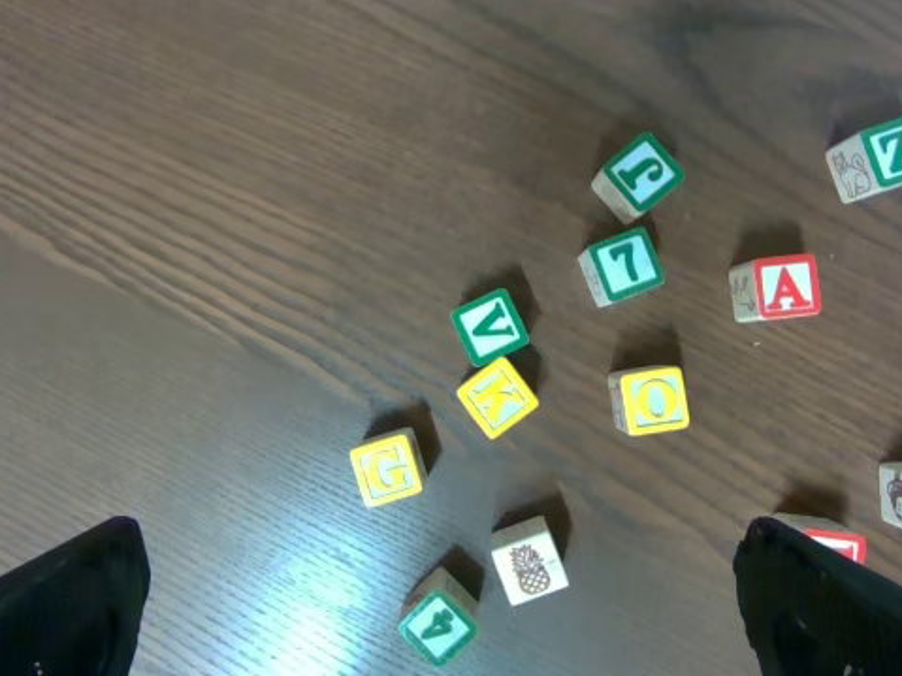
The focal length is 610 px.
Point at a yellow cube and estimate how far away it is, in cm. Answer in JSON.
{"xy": [499, 402], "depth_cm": 29.9}
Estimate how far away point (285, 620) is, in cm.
33.4
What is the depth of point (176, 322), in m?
0.342
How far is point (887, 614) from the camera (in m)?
0.062
